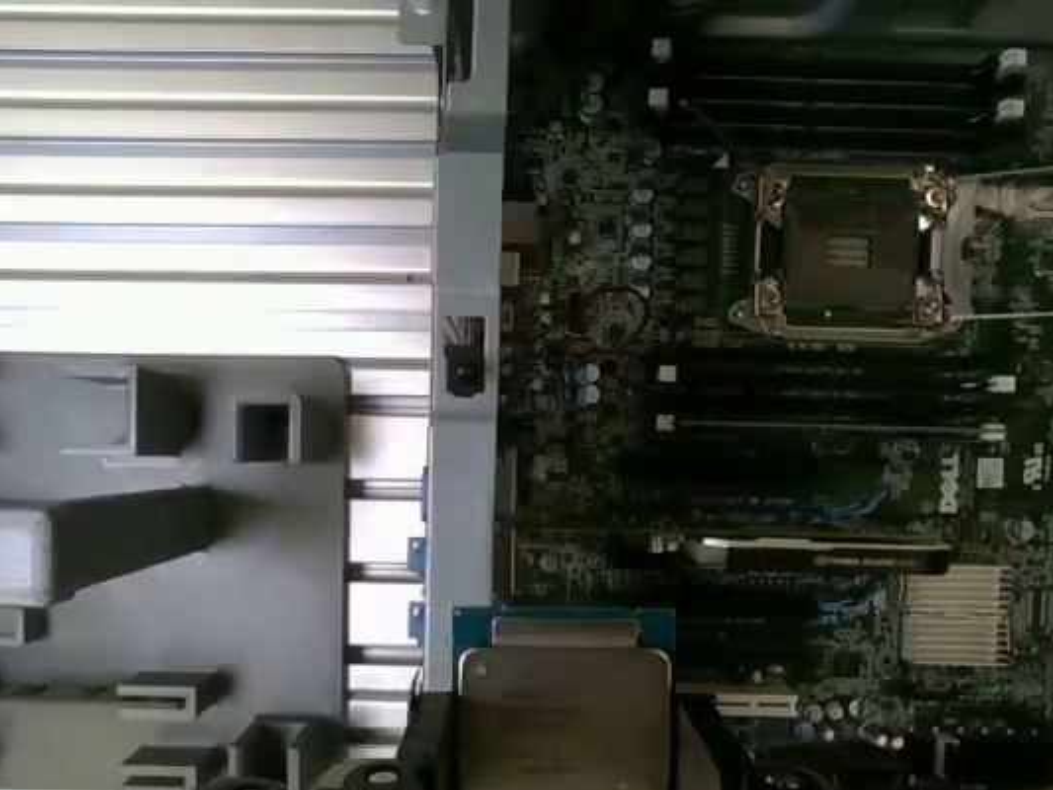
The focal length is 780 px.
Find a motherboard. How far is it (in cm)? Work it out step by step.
Location: (820, 315)
Endpoints: (812, 742), (827, 48)
Size in pixels = sqrt((827 - 812)^2 + (742 - 48)^2) = 694 px
Physical size ≈ 30.4 cm
Distance from the camera = focal length * physical size / size in pixels = 780 * 30.4 / 694 = 34.2 cm
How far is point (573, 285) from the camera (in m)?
0.34
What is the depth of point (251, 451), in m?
0.33
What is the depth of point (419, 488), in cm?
36.8
